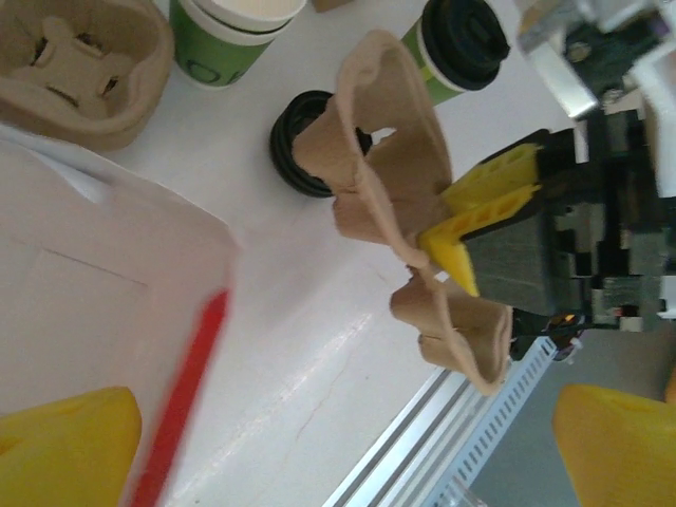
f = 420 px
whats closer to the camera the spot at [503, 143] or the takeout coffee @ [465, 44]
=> Should be the takeout coffee @ [465, 44].
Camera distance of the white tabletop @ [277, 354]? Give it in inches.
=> Estimated at 14.4 in.
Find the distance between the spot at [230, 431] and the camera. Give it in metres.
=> Somewhere near 0.340 m.
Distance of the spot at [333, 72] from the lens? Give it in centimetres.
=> Its depth is about 42.5 cm.
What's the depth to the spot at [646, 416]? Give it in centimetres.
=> The camera is 7.4 cm from the spot at [646, 416].
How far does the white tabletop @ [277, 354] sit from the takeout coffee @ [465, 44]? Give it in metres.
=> Around 0.308 m.
